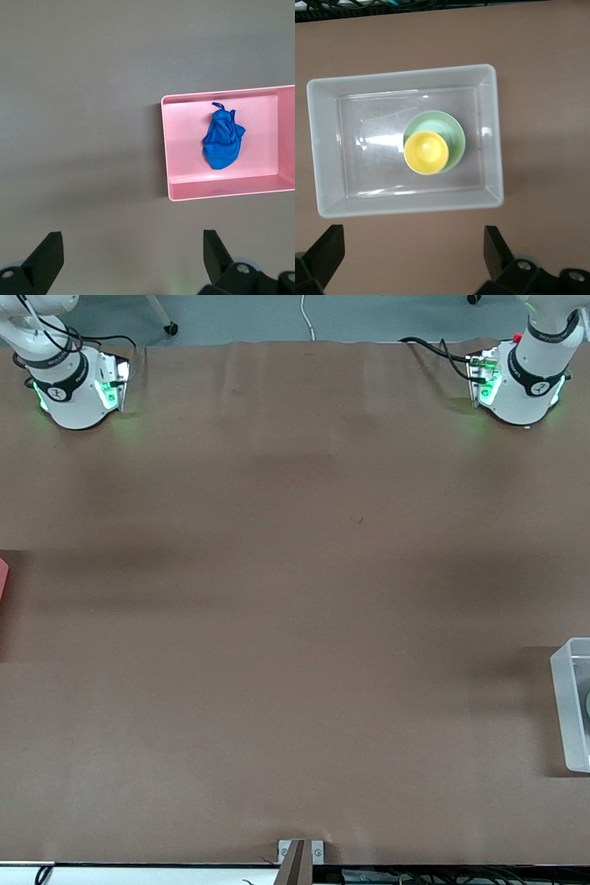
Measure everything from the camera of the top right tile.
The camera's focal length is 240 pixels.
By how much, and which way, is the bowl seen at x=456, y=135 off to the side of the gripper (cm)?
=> 6.4 centimetres to the right.
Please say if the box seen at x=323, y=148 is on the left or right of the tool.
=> Left.
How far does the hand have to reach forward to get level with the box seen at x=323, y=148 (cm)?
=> 28.3 centimetres.
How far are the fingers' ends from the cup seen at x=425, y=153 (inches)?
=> 10.0 inches.
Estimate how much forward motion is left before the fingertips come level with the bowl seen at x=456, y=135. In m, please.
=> 0.315 metres.
